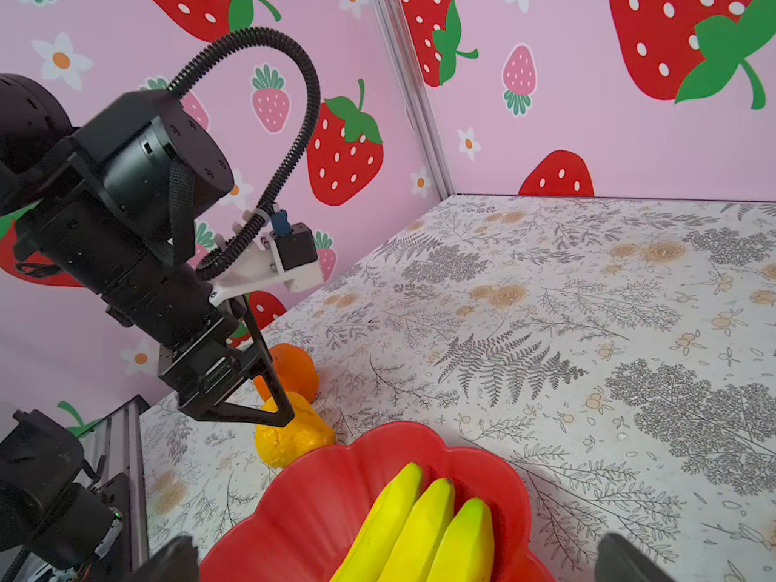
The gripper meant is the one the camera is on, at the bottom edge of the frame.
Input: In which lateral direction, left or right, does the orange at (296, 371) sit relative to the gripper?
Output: left
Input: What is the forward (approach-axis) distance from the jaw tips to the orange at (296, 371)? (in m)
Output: 0.341 metres
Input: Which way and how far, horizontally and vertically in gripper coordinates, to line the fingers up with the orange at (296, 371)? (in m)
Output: 0.120 metres to the left, 0.163 metres down
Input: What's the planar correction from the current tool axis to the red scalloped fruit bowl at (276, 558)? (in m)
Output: 0.093 metres to the left, 0.195 metres down
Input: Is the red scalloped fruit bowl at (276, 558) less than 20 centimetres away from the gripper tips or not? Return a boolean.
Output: false
